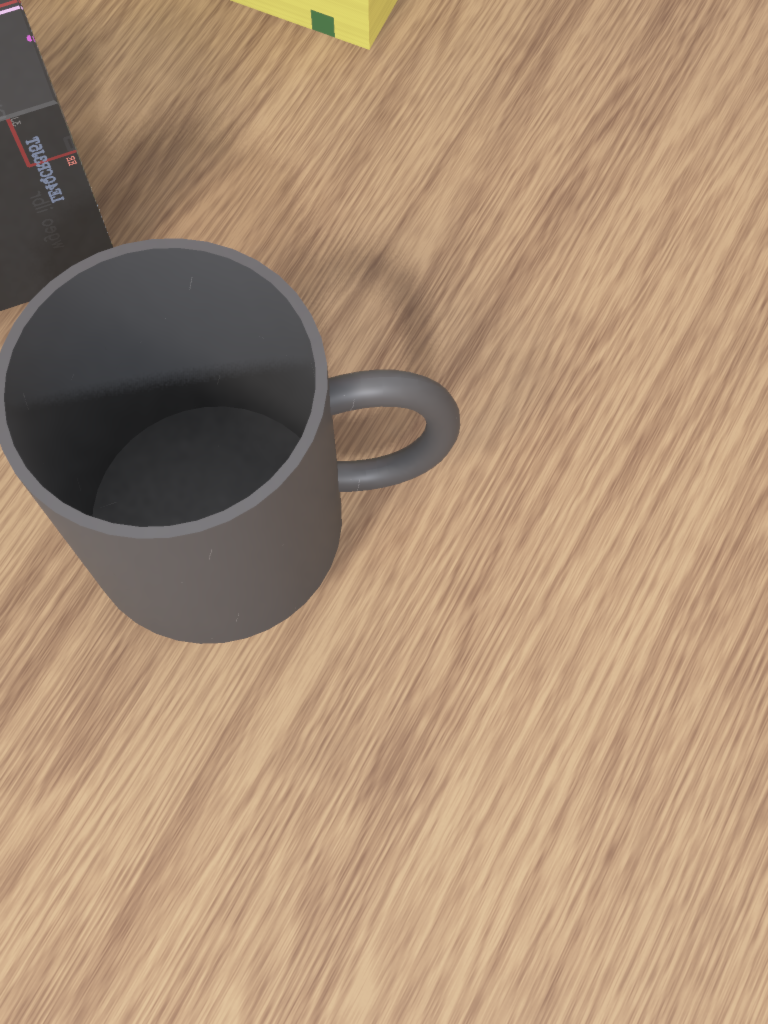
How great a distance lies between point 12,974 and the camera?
34.6 cm

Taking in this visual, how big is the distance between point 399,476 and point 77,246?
140 mm

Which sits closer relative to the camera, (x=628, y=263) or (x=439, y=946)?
(x=439, y=946)

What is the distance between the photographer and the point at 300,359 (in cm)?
33.7

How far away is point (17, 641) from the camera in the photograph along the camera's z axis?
38.1cm

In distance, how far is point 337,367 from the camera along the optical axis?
416 mm

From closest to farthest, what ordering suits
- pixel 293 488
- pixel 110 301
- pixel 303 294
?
pixel 293 488 < pixel 110 301 < pixel 303 294

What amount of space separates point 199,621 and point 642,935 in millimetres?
159

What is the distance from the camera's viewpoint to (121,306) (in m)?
0.34

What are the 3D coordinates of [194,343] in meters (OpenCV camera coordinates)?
(-0.058, -0.051, 0.365)

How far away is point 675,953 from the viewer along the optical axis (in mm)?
347

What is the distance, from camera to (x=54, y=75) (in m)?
0.46

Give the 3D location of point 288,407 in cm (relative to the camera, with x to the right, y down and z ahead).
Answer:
(-3.1, -3.4, 38.5)

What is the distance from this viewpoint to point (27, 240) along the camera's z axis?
39.5 centimetres

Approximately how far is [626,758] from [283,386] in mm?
156

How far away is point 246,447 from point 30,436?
3.60 inches

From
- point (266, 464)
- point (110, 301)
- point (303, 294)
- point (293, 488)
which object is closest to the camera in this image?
point (293, 488)

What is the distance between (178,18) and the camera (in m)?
0.47

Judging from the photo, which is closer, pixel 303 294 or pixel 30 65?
pixel 30 65

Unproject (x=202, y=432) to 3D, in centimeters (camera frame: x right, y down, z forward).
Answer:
(-6.1, -2.7, 40.2)

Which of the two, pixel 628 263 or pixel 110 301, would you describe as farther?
pixel 628 263

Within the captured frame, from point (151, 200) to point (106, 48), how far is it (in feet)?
0.24

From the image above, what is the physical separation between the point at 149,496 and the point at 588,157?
0.21m
